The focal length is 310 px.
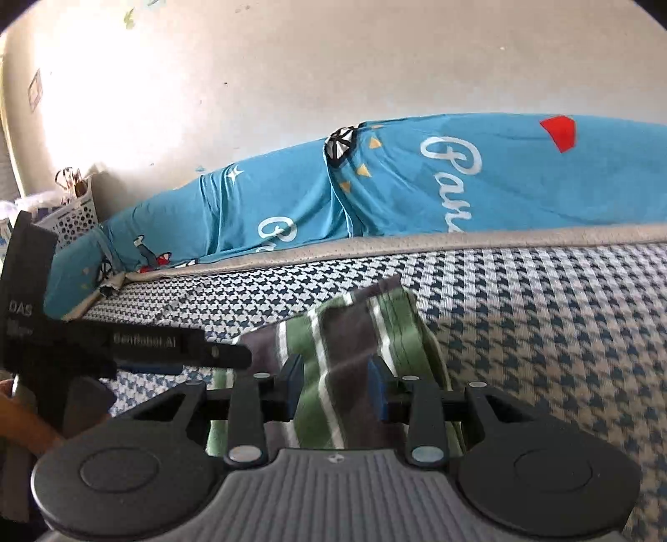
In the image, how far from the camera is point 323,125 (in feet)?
1.64

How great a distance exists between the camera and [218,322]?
39.7cm

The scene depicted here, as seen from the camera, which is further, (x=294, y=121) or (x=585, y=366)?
(x=294, y=121)

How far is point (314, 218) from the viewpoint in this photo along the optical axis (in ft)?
1.56

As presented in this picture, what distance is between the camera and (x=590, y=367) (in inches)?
7.21

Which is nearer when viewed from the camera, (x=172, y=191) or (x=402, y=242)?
(x=402, y=242)

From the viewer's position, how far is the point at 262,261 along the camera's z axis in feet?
1.62

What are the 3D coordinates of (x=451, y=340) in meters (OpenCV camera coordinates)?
(0.103, 0.043, 0.262)

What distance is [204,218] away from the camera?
0.55 m

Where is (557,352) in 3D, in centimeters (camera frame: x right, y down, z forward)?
(18.5, 5.1, 20.9)

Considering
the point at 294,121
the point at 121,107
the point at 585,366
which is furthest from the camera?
the point at 121,107

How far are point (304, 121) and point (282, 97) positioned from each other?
0.215 ft

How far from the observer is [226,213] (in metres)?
0.53

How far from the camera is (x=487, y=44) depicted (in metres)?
0.34

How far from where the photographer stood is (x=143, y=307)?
506mm

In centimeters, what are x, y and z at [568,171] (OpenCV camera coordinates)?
(31.7, -16.4, 31.5)

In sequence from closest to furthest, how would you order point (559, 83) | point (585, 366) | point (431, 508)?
point (431, 508), point (585, 366), point (559, 83)

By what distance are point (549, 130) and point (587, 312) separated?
0.857ft

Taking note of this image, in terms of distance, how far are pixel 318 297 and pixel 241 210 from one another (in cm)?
25.2

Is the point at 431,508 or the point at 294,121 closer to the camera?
the point at 431,508

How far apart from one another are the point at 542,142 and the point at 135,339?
0.48 m

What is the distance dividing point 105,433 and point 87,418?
0.480 feet

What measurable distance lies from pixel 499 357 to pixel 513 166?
0.888 ft
